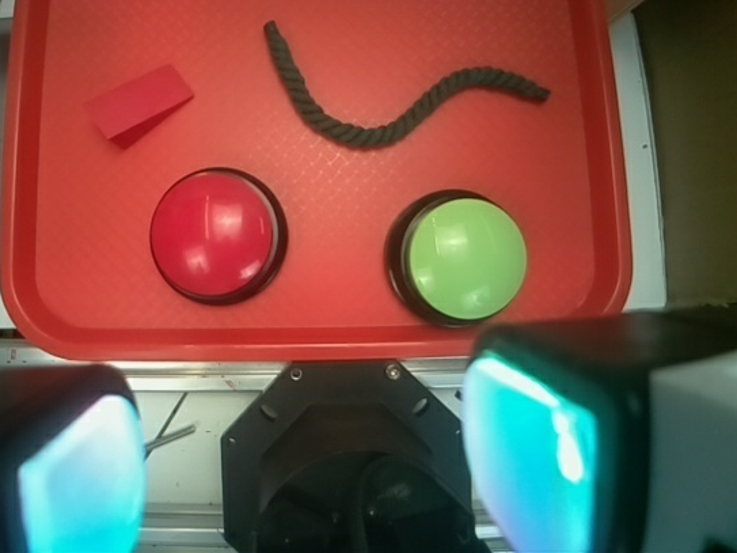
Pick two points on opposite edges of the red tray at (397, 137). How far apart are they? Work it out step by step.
Physical size ≈ 40.9 cm
Edge pixels: (6, 137), (619, 137)
Size in pixels = 619 - 6 = 613 px
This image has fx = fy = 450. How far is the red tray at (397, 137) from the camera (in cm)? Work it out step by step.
Depth = focal length · physical size / size in pixels = 450 · 40.9 / 613 = 30.0 cm
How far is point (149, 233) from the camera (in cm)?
27.8
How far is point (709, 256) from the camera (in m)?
0.273
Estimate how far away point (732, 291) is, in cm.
25.4
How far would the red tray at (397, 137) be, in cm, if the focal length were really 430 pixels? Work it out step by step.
Depth = focal length · physical size / size in pixels = 430 · 40.9 / 613 = 28.7 cm
